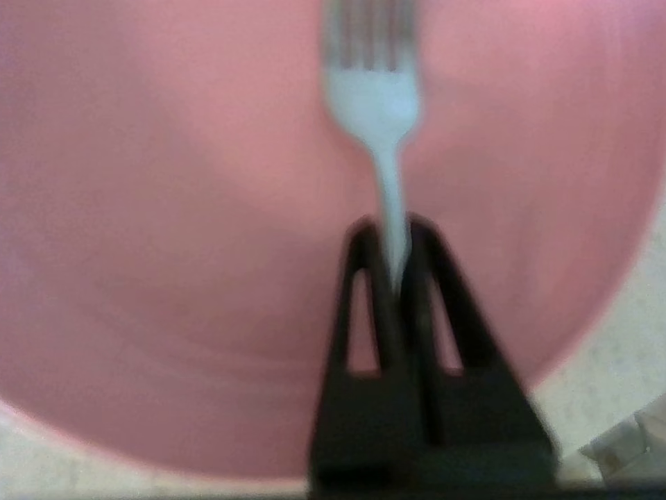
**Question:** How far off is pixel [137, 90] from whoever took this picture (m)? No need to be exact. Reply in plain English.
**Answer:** About 0.13 meters.

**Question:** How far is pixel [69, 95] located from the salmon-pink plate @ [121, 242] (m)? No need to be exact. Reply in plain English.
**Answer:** approx 0.04 meters

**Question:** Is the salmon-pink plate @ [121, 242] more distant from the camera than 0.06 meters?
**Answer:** Yes

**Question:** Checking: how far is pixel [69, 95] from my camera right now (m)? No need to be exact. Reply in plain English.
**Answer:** Close to 0.12 meters.

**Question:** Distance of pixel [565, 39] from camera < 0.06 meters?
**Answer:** No

